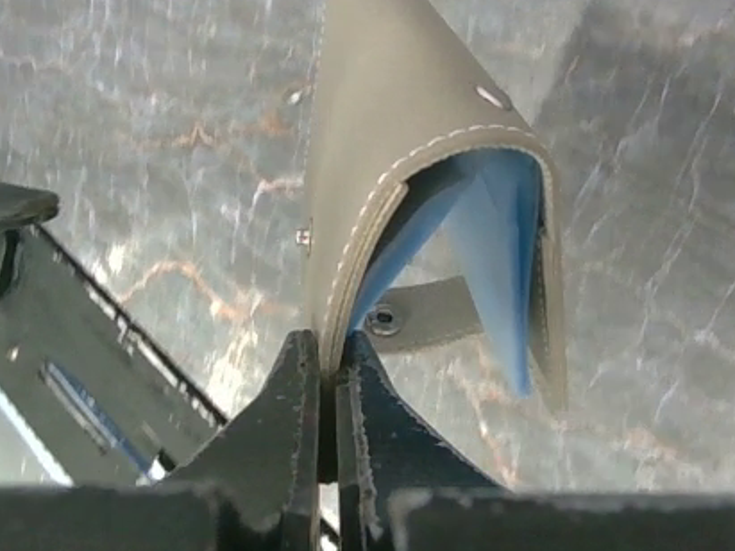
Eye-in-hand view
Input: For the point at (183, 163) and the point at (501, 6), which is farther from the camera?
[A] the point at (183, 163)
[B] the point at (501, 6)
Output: A
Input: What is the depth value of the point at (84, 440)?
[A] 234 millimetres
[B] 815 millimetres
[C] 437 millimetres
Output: C
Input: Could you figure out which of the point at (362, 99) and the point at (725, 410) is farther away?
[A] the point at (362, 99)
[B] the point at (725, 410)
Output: B
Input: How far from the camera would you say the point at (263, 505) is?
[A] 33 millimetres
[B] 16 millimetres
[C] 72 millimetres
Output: C
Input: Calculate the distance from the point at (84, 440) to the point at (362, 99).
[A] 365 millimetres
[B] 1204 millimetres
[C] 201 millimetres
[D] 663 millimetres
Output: A
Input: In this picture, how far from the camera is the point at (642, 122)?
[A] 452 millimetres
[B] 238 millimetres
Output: B
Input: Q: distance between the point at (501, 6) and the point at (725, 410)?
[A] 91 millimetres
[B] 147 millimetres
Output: B
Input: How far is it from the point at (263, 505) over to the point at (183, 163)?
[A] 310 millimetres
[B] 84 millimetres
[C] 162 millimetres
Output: A
